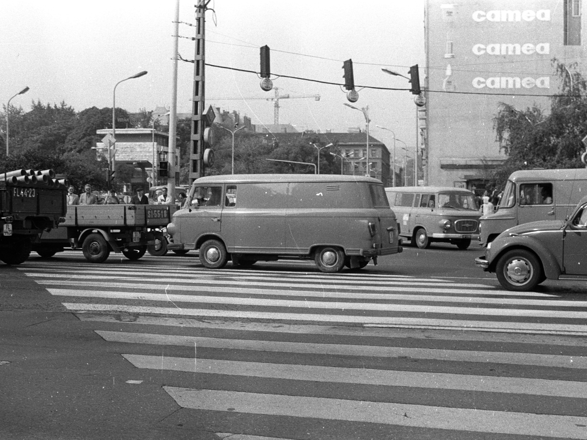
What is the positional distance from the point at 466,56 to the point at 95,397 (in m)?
58.4

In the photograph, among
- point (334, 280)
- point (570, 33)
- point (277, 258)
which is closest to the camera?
point (334, 280)

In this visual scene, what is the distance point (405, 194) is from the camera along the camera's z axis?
84.5ft

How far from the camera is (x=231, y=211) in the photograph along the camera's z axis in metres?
15.8

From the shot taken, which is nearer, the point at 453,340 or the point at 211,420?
the point at 211,420

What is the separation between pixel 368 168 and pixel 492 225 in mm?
24123

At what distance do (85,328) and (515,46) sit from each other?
56848 millimetres

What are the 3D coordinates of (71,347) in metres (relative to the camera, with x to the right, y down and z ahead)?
(-2.20, 1.27, 7.19)

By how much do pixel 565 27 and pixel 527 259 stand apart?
171 ft

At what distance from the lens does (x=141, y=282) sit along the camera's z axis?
1241cm

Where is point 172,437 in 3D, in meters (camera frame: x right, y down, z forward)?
(-0.75, 1.36, 4.52)

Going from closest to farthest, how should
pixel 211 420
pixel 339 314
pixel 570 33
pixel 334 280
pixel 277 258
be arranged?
pixel 211 420
pixel 339 314
pixel 334 280
pixel 277 258
pixel 570 33

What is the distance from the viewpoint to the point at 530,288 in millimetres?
11771

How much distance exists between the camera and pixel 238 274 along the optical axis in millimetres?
14380

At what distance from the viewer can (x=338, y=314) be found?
30.4 feet

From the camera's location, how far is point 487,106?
196 feet

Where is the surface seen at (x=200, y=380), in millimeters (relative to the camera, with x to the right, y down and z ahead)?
(-758, 1302, 5890)

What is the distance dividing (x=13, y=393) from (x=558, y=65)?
40120mm

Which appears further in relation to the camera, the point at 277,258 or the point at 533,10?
the point at 533,10

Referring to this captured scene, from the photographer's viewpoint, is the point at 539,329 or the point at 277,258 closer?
the point at 539,329

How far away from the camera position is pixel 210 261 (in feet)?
51.8

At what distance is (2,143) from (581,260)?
31.7 meters

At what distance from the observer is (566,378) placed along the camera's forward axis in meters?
5.96
